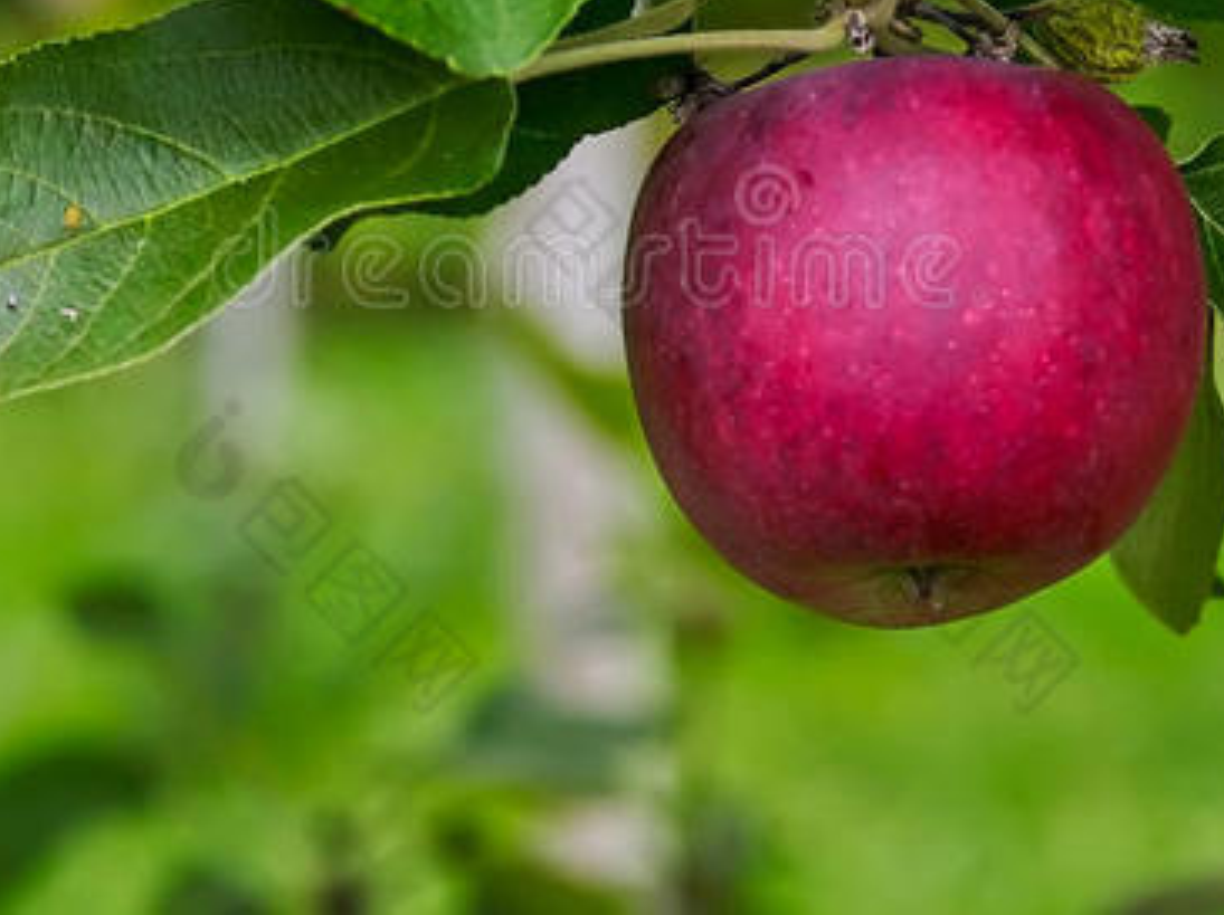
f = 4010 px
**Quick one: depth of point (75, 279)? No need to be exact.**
50 cm

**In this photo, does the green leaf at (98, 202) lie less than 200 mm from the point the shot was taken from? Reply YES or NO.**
NO

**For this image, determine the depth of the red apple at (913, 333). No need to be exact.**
51 cm

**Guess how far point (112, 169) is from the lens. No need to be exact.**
51 cm

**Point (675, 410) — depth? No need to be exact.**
53 cm

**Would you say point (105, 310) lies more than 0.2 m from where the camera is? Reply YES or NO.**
YES

